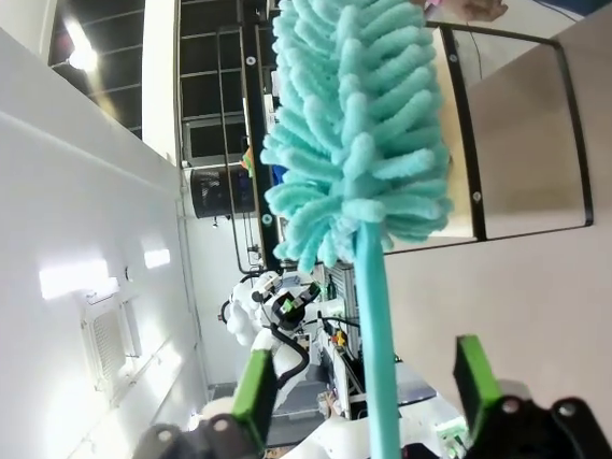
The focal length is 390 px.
Input: What's the distance to the point at column 114, row 124 from the camera position? Report lengths in meters.
Output: 3.54 m
Input: I want to know how far the point at column 126, row 385 is from the camera. Report lengths in meters.
Output: 2.99 m
Input: Looking at this photo, what's the depth of the point at column 25, row 401? Report lengths in meters.
Output: 1.60 m
Input: Tell me how far into the scene the point at column 164, row 221 sits, measured from the camera. Report lengths in meters.
Output: 5.01 m
Input: What's the z-distance of the point at column 125, row 238 from the camera? Report lengths in meters.
Output: 3.61 m
Input: Compute the norm of the vector from the point at column 125, row 238 to the point at column 25, row 401. Report lengths in meters.
Output: 2.20 m
Input: What's the range from the camera to the point at column 540, row 153? Report lengths in meters.
Output: 0.41 m
